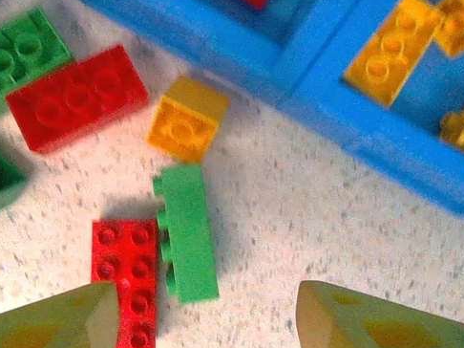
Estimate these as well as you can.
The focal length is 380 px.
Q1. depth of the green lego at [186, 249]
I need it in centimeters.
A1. 17.3

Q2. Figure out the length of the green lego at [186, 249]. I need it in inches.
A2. 2.5

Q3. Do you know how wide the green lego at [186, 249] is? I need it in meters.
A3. 0.019

